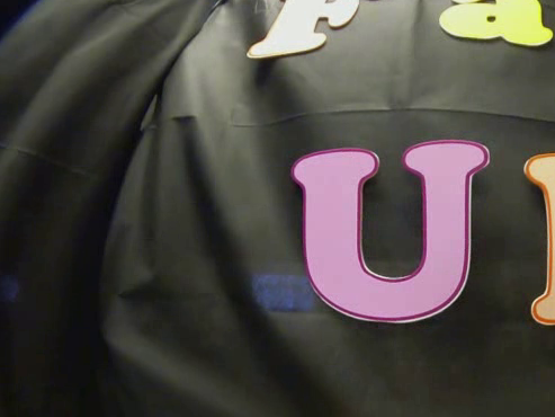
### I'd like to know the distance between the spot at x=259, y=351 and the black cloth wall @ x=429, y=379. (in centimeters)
31.1 cm

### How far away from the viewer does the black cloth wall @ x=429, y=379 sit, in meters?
0.477 m

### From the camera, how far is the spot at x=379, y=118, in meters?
0.633 m

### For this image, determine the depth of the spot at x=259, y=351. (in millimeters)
622 mm

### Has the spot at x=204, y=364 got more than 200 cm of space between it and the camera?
no

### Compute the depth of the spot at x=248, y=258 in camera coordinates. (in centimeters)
66.3 cm

